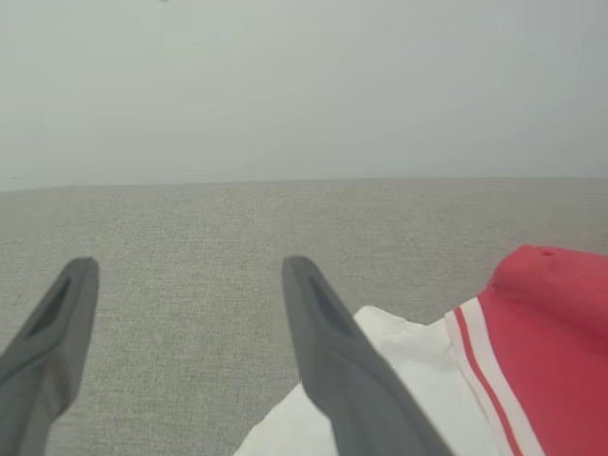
Point (x=138, y=46) lies at roughly 58 cm from the camera.
Point (x=165, y=62) sits 60 cm from the camera.
The direct distance between point (x=524, y=97) and point (x=165, y=62) works out to 47 cm.
The photo places point (x=524, y=97) at a depth of 67 cm.
Looking through the camera, point (x=194, y=314) is about 28 cm away.
